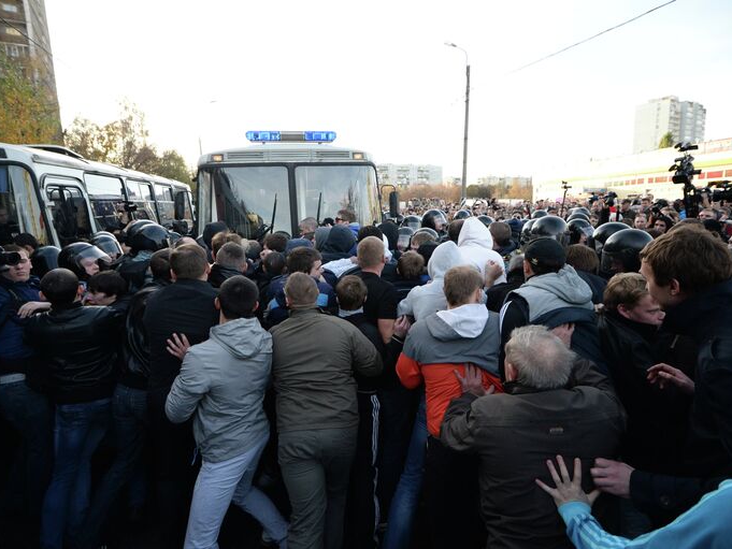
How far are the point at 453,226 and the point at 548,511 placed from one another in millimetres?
4043

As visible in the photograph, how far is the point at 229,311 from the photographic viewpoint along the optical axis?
2748mm

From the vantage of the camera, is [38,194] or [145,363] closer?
[145,363]

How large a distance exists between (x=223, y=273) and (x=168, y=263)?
47cm

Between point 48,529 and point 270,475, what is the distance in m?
1.60

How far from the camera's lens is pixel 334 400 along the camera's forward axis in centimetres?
281

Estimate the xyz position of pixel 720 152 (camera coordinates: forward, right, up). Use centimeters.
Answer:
(4214, 3288, 1140)

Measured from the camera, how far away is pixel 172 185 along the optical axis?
21177mm

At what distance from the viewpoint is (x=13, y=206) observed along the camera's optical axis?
20.7 ft

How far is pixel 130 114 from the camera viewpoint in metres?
36.1

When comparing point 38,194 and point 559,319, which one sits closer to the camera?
point 559,319

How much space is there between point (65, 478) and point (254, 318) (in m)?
1.95

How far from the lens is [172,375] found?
3.03 metres

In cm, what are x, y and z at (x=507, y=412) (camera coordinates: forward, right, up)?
(199, 63, -61)

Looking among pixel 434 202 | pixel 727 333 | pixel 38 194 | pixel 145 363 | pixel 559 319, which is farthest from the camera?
pixel 434 202

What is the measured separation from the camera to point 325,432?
2.75m

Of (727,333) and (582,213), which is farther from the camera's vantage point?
(582,213)

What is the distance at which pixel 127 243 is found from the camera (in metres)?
4.80

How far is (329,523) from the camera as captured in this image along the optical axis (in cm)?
298

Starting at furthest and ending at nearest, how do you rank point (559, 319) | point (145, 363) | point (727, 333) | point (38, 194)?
point (38, 194), point (145, 363), point (559, 319), point (727, 333)

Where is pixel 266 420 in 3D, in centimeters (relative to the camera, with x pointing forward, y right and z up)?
(302, -70, -101)

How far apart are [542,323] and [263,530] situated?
8.88 feet

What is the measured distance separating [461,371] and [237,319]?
1.42 metres
